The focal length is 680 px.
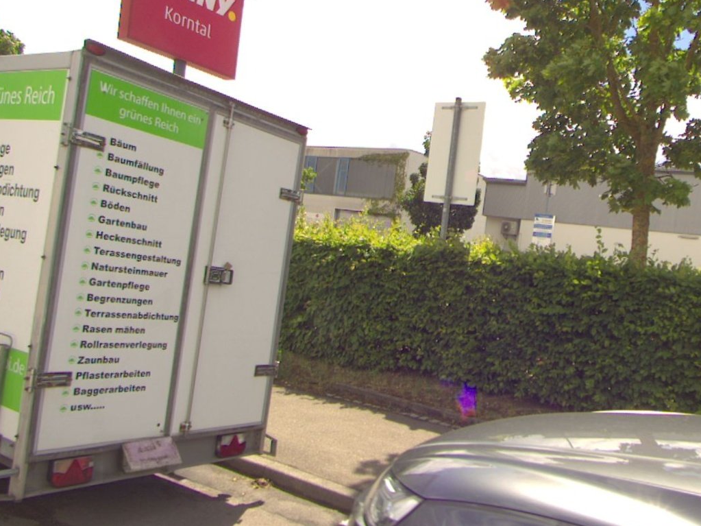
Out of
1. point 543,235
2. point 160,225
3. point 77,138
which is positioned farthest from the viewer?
point 543,235

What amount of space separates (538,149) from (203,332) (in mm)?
4872

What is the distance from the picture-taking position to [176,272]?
151 inches

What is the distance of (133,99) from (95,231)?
2.14 feet

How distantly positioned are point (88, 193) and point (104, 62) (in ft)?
1.95

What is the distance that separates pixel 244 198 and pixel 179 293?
0.67 m

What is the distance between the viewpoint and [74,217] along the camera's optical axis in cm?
337

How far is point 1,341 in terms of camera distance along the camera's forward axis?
3.49 meters

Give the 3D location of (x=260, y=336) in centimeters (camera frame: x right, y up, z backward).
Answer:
(-54, -44, -432)

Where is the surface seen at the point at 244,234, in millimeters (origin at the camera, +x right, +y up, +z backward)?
(-614, 161, -4194)

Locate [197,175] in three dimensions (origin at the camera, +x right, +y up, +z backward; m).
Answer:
(-0.81, 0.45, -3.89)

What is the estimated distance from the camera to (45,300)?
330cm

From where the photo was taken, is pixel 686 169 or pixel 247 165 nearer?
pixel 247 165

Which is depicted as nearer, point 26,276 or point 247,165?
point 26,276

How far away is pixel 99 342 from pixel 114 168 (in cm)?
82

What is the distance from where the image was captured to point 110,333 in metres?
3.54

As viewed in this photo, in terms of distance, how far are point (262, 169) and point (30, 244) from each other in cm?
134

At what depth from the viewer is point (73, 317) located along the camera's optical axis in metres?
3.42

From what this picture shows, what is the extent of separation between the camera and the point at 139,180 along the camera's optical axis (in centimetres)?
361

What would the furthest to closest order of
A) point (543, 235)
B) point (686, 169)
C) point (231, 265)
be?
point (543, 235) > point (686, 169) > point (231, 265)

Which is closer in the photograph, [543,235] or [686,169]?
[686,169]

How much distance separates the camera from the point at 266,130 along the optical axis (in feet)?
13.7

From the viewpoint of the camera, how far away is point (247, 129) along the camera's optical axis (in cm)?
413
